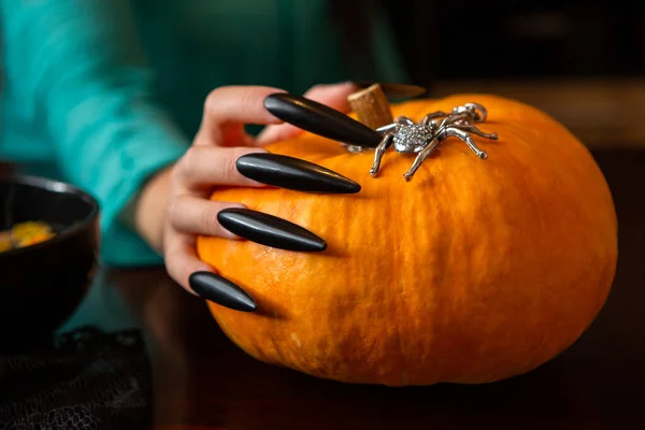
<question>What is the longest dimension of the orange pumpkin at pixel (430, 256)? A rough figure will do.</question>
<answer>17 cm</answer>
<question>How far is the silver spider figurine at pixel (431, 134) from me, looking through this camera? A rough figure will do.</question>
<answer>45 cm</answer>
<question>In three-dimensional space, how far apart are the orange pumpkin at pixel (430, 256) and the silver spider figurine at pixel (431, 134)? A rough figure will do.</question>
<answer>5 cm</answer>
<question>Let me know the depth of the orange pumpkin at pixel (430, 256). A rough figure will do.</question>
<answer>43 cm</answer>
